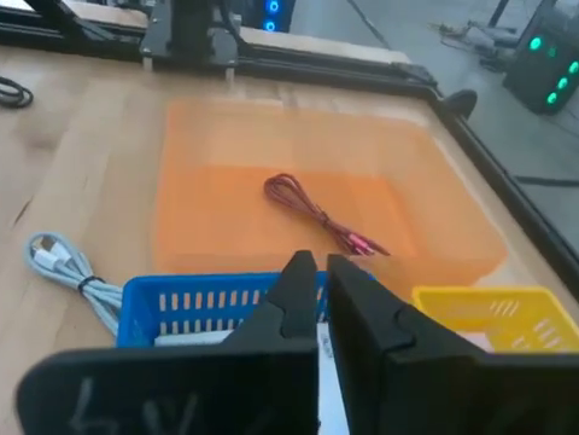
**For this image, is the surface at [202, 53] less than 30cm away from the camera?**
no

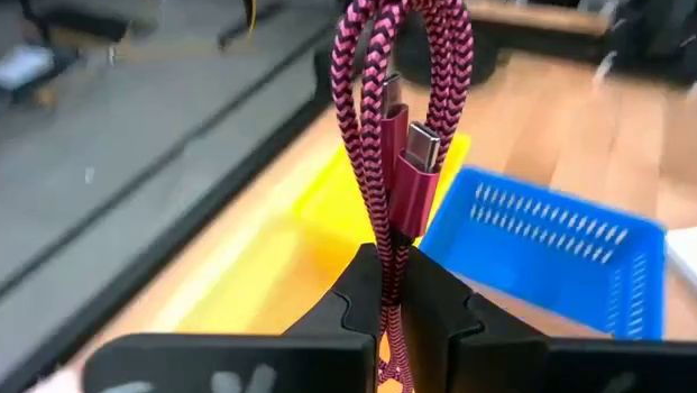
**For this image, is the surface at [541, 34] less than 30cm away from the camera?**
no

